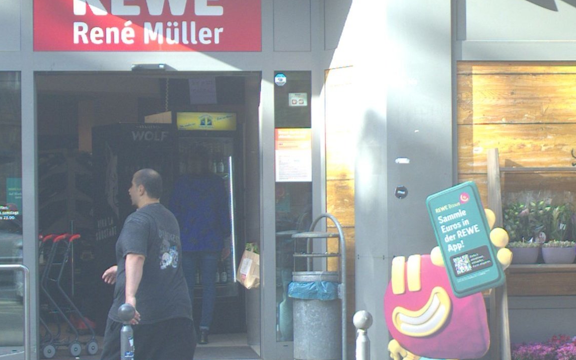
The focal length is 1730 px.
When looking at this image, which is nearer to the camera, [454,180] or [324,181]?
[454,180]

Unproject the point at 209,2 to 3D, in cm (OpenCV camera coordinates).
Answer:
(-63, -139, 1368)

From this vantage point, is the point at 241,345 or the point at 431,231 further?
the point at 241,345

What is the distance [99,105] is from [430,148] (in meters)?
10.6

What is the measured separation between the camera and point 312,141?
543 inches

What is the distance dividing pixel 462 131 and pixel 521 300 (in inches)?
51.6

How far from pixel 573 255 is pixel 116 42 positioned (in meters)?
3.98

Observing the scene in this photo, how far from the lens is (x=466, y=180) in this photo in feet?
41.7

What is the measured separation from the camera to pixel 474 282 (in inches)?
484

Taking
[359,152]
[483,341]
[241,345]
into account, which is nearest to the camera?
[483,341]

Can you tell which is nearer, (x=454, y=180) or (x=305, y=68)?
(x=454, y=180)

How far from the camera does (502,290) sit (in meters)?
12.3

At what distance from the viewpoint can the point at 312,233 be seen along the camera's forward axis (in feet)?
45.4

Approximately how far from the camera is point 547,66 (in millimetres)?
12842

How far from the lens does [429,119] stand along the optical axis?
41.6ft

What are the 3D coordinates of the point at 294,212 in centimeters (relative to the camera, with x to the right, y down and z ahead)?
(5, 26, 1379)

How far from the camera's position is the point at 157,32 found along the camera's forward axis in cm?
1361

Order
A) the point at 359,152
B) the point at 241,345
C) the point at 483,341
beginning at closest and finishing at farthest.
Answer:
1. the point at 483,341
2. the point at 359,152
3. the point at 241,345

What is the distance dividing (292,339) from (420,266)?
170 cm

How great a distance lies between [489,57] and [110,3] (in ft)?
9.94

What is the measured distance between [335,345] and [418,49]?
2.32 metres

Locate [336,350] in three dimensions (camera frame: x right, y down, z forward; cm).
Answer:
(37, 129, 1304)

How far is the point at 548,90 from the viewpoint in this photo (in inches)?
506
